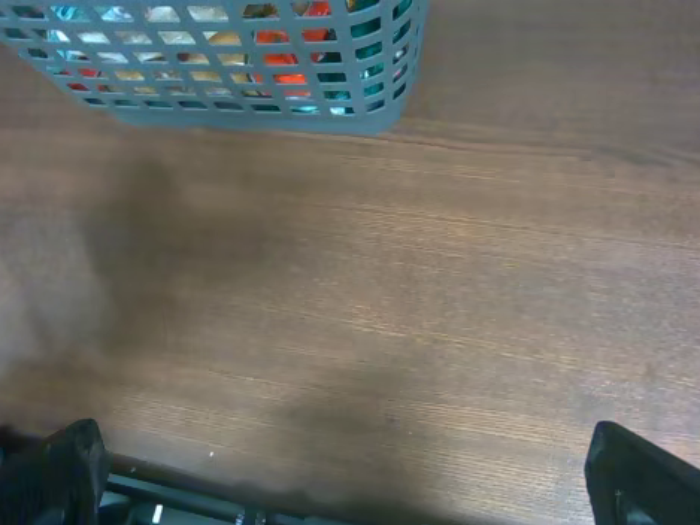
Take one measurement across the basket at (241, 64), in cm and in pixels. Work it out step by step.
True span ≈ 33.7 cm
Opposite edges: (35, 67), (417, 67)
Span in pixels = 417 - 35 = 382 px
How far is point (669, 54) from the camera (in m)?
0.442
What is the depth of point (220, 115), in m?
0.468
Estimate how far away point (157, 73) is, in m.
0.410
